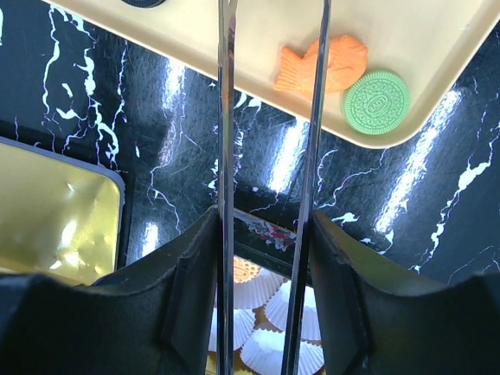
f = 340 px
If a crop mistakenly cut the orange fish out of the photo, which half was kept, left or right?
left
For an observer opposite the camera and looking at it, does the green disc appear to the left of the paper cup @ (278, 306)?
yes
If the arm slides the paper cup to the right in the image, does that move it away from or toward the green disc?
toward
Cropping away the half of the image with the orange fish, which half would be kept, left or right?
left
